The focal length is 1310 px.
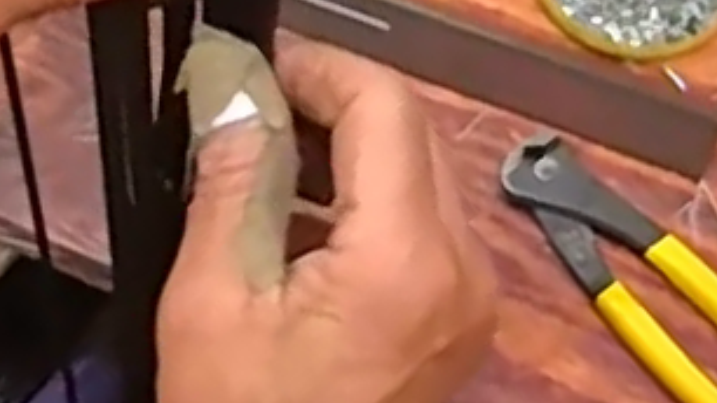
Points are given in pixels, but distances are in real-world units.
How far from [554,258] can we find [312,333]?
8.47 inches

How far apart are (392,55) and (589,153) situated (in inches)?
3.40

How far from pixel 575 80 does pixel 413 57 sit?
6.5cm

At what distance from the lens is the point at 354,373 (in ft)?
0.94

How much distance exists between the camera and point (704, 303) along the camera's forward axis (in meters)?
0.47

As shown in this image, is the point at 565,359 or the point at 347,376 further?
the point at 565,359

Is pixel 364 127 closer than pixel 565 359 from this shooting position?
Yes

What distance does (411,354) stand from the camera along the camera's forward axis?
0.950 ft

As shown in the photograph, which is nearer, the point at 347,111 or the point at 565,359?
the point at 347,111

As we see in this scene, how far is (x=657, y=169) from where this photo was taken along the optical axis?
0.50 metres

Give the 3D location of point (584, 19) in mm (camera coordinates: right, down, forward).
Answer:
(91, -73, 524)

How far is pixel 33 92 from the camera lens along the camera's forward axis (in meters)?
0.51

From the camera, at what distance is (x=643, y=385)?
46.8 cm

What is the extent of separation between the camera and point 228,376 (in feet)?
0.95

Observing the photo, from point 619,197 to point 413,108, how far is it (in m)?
0.20

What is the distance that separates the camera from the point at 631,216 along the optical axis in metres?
0.48

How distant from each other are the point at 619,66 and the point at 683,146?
0.04m

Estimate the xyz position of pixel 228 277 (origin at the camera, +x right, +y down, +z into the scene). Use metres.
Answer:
(-0.029, 0.017, 0.294)

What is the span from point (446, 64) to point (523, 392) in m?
0.13

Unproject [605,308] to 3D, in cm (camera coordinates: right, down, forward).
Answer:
(8.9, 3.9, 47.3)

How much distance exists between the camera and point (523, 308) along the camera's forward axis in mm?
480
